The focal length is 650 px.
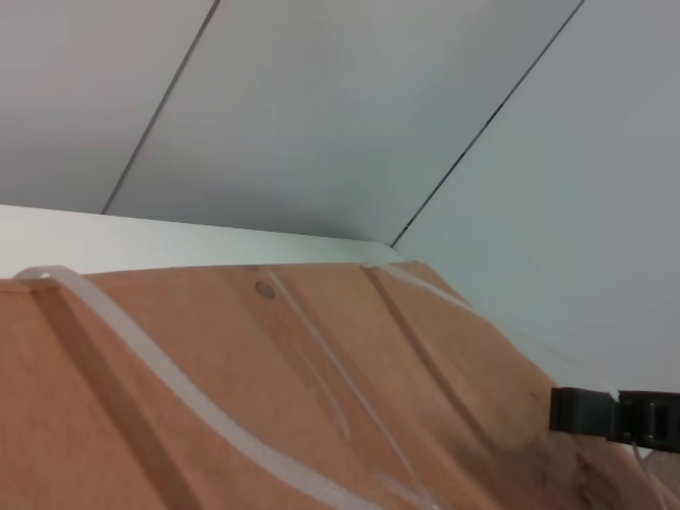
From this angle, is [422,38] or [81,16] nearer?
[81,16]

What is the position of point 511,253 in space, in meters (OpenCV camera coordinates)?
(0.223, -0.006, 0.809)

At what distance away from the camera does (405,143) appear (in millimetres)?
793

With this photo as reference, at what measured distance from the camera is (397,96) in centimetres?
73.5

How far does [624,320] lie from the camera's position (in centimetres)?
72.2

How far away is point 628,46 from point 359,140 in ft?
1.038

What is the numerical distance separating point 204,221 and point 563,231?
1.372ft

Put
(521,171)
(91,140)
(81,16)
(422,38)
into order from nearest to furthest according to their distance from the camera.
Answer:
1. (81,16)
2. (91,140)
3. (422,38)
4. (521,171)

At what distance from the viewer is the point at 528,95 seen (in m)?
0.803

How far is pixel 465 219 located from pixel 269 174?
0.280m

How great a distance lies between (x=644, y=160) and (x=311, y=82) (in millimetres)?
373

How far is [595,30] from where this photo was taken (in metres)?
0.754

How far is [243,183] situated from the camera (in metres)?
0.714

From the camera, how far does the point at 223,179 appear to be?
697 mm

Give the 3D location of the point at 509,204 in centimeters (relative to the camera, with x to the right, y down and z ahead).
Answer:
(22.1, -6.7, 81.4)

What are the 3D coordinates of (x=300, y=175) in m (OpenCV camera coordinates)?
(-0.038, -0.095, 0.747)

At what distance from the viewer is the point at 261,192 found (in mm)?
736

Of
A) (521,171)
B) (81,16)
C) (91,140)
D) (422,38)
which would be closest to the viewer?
(81,16)

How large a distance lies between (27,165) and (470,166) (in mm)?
528

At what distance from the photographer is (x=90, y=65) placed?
1.779 feet

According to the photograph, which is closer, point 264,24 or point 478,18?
point 264,24

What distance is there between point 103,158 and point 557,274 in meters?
0.519
